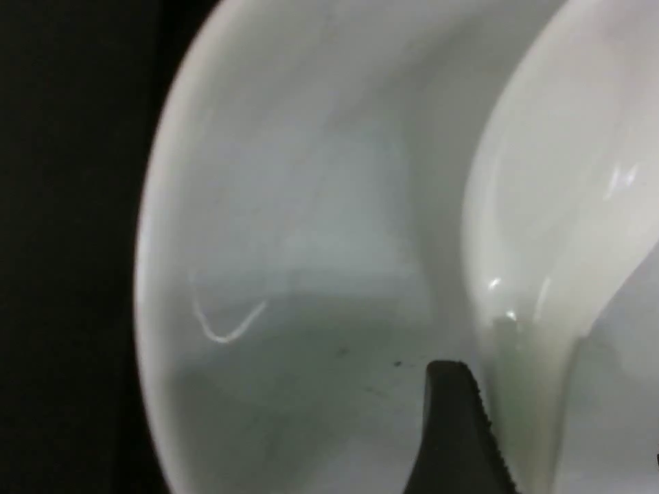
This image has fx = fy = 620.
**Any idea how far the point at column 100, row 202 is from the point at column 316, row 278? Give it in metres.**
0.041 metres.

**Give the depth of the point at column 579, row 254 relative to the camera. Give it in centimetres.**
13.3 centimetres.

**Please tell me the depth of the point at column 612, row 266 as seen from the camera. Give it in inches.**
5.3 inches.

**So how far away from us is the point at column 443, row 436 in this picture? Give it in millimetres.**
90 millimetres.

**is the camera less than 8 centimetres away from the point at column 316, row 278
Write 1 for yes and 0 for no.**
0

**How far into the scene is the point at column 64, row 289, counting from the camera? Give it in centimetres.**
10.2 centimetres.

